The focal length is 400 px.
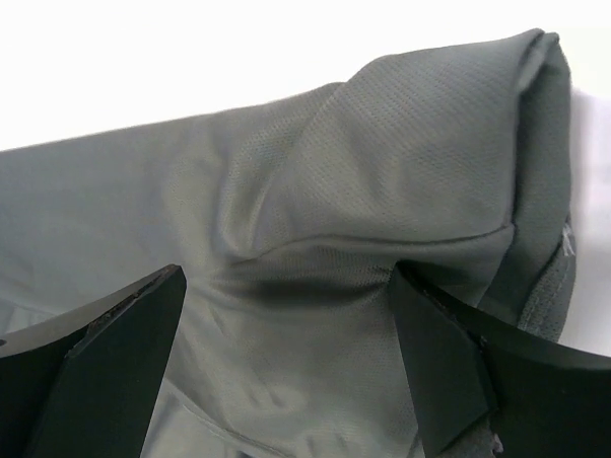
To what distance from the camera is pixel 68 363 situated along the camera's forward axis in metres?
0.076

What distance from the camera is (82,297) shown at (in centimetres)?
26.1

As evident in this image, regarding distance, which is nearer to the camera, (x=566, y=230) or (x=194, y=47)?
(x=566, y=230)

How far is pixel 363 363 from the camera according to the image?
15.9cm

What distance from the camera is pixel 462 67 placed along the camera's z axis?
0.108m

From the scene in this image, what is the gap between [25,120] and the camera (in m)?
0.251

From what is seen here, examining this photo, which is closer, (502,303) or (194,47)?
(502,303)

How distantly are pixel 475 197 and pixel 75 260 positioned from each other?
245mm

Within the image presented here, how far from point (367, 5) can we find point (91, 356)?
5.19 inches

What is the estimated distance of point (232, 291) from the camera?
18.0cm

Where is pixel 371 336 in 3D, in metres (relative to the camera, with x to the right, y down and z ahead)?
(0.026, 0.042, 0.155)

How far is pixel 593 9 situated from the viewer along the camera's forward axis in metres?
0.105

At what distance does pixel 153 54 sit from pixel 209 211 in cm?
7.9

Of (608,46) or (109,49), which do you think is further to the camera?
(109,49)

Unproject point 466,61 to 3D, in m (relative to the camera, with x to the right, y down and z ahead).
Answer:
(0.044, -0.046, 0.108)

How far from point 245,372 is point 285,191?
98mm

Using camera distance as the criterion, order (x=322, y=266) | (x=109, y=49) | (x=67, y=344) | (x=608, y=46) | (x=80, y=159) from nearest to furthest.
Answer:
(x=67, y=344) → (x=608, y=46) → (x=322, y=266) → (x=109, y=49) → (x=80, y=159)

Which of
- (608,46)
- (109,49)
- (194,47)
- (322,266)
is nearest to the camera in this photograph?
(608,46)

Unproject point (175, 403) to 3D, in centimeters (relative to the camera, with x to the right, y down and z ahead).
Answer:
(-7.8, 10.4, 23.5)

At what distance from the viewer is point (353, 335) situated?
0.158 m

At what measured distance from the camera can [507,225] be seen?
0.374ft

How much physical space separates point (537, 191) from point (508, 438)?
0.233 ft

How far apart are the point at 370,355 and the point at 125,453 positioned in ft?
0.300
